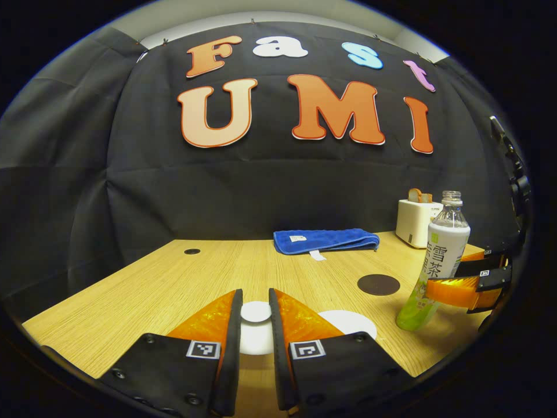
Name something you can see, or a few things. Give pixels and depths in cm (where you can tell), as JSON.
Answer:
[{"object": "folded blue towel", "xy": [324, 238], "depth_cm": 61.7}, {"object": "bottle", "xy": [439, 255]}, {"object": "wooden table", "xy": [159, 290], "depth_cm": 29.7}, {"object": "round dark coaster", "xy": [379, 285], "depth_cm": 32.9}, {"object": "white teacup lid", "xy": [256, 311], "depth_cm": 10.4}]

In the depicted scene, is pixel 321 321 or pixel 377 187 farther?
pixel 377 187

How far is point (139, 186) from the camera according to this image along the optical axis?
580mm

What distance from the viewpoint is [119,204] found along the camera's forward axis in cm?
53.5

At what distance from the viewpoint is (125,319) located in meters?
0.169

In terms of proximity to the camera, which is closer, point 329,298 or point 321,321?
point 321,321

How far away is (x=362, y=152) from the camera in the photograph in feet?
2.061

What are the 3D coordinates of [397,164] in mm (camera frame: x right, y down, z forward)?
(492, -203, 628)

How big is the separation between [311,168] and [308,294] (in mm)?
484

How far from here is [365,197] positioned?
2.188 ft

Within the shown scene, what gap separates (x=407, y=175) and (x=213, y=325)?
2.755 feet

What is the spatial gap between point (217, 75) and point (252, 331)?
906 mm

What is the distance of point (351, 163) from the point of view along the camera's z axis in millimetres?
636

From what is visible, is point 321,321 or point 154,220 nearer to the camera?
point 321,321

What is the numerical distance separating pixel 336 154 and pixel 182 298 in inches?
26.75

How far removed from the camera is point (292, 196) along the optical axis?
678 millimetres

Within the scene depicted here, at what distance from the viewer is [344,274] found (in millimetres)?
409

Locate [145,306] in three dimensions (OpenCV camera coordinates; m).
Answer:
(-0.233, 0.203, 0.228)
